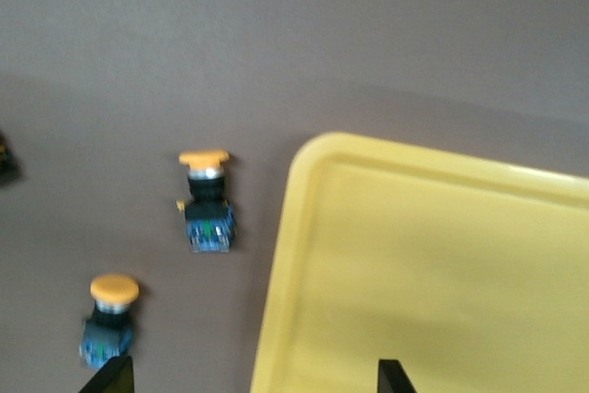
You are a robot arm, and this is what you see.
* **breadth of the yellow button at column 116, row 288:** 3.8 cm
